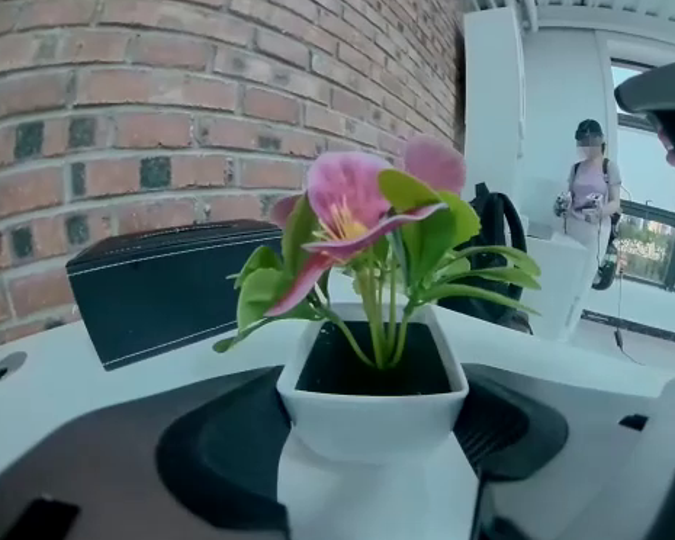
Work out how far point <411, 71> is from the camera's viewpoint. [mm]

532 mm

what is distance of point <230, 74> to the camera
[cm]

25.7 cm

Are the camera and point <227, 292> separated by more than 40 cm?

no

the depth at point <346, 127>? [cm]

43.7 cm

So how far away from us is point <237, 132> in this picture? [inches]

11.9 in

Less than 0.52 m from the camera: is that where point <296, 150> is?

yes

